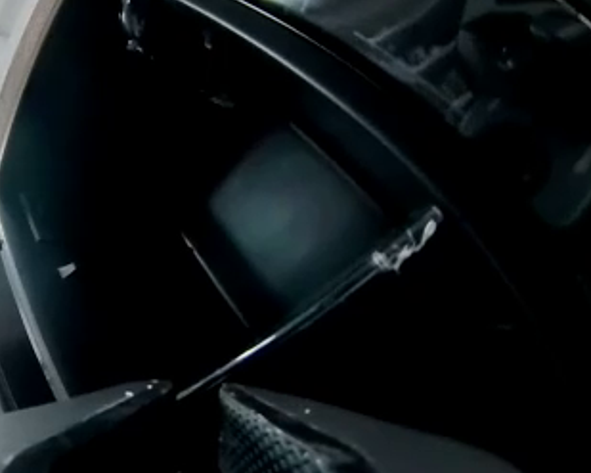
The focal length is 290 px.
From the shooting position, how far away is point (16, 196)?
26.6cm

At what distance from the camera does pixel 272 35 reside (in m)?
0.119

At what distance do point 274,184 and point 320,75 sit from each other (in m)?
0.341

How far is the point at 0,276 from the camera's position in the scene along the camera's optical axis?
0.428 metres

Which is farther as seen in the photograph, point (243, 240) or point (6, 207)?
point (243, 240)

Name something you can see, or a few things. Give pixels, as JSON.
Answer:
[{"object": "shelf", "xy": [312, 305]}]

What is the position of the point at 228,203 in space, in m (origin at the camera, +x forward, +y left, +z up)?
(0.480, 0.111, 0.056)

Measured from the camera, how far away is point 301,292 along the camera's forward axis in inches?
17.68

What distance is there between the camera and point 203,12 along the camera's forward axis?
12.9 centimetres

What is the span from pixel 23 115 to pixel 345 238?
44.6 centimetres

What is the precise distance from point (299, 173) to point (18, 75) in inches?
60.35

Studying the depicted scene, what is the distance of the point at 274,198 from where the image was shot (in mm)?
455

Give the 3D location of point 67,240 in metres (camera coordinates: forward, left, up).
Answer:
(0.298, 0.293, -0.003)

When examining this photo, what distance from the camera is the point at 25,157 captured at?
249 mm

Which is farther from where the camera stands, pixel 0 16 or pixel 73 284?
pixel 0 16

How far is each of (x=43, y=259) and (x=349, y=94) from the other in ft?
1.171

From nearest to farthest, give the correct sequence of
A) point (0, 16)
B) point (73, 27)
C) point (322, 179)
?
1. point (73, 27)
2. point (322, 179)
3. point (0, 16)

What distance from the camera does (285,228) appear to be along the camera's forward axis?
45.2cm
